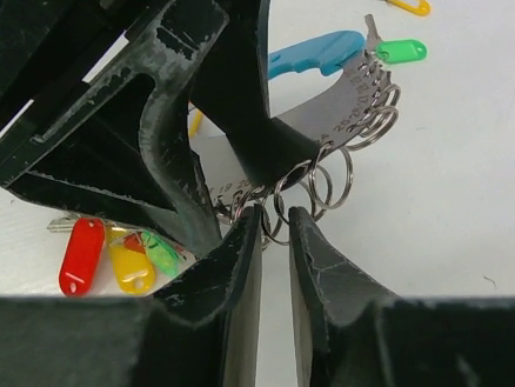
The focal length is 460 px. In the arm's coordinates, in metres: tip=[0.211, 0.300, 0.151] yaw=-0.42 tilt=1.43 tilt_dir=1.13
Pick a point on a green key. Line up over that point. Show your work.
Green key: at (393, 52)
Spot straight below the gripper: (242, 313)
Error right in the image ~ 0.118 m
Error up in the image ~ 0.216 m
Image right, in the arm's axes = (cos(yaw), sin(yaw)) = (cos(-0.42), sin(-0.42)) = (0.913, -0.408)
Image up, in the arm's axes = (-sin(yaw), cos(yaw)) = (0.408, 0.913)
Move = error right * image right + error up * image up = 0.118 * (0.913, -0.408) + 0.216 * (0.408, 0.913) = (0.196, 0.149) m
Goal = tip + move = (0.211, 0.300) + (0.196, 0.149) = (0.407, 0.449) m
Length of the move = sqrt(0.196**2 + 0.149**2) = 0.246 m
Lined up already (within 0.02 m)? 0.246 >= 0.02, so no
